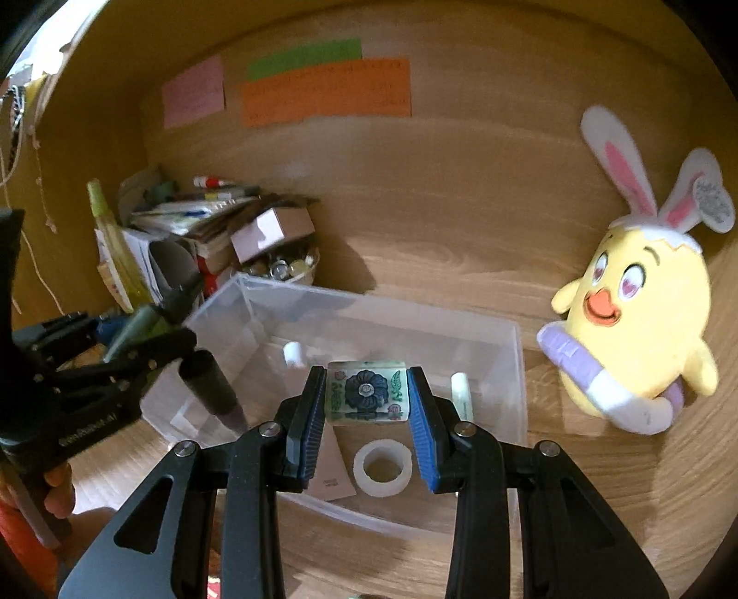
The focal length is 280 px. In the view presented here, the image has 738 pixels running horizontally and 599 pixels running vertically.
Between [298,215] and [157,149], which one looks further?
[157,149]

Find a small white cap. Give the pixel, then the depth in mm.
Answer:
(294,354), 249 mm

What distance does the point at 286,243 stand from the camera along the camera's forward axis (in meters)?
0.30

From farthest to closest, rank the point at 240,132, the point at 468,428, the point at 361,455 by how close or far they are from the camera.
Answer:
the point at 240,132, the point at 361,455, the point at 468,428

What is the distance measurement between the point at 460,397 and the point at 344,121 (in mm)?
287

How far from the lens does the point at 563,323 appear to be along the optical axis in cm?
23.8

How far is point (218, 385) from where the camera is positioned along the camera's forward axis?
0.523 feet

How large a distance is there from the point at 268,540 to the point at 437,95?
0.31 m

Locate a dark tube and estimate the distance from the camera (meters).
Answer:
(212,390), 0.155 meters

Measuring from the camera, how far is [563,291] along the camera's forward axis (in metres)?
0.26

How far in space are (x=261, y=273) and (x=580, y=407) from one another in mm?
343

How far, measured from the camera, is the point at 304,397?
0.10 meters

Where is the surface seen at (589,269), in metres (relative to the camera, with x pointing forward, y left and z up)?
(0.201, -0.207, 0.033)

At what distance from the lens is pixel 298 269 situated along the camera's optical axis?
30.3 centimetres

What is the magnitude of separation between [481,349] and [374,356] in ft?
0.32

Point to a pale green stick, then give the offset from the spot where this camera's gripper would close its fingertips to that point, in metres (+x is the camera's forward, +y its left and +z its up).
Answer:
(461, 399), offset (0.085, -0.078, -0.040)

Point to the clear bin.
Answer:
(516, 369)

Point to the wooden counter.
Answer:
(624, 488)

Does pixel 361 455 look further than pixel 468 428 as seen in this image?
Yes

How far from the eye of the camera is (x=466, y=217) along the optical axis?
0.27 metres

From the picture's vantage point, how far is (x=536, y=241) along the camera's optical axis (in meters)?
0.26

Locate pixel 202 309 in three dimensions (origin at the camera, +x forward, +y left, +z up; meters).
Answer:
(0.219, 0.140, -0.003)
